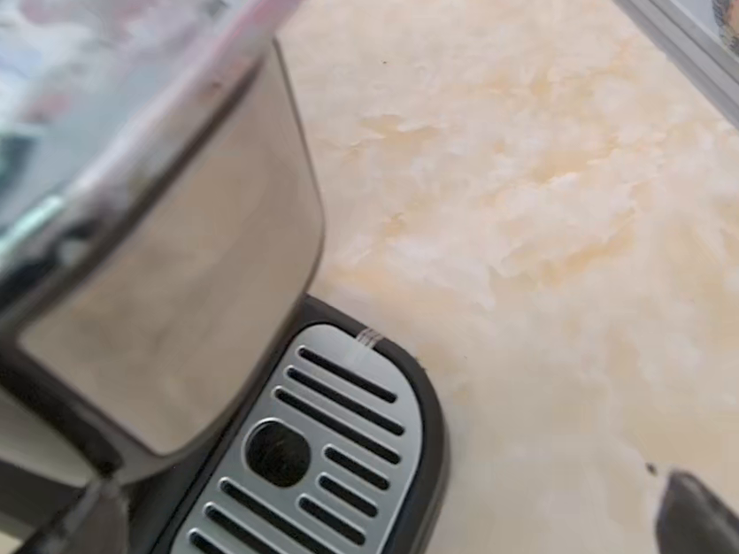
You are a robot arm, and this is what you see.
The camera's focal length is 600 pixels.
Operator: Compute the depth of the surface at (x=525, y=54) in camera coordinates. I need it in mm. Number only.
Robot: 363
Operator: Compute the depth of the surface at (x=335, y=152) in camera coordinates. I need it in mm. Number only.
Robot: 347
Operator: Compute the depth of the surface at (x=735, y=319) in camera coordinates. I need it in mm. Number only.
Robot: 261
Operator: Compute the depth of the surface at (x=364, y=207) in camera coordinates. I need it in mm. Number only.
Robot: 324
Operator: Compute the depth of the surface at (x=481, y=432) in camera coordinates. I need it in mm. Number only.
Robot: 257
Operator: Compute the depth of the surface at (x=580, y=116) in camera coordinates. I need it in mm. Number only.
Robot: 331
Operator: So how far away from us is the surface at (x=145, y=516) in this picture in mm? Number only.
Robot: 243
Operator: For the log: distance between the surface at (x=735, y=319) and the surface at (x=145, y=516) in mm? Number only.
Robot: 254
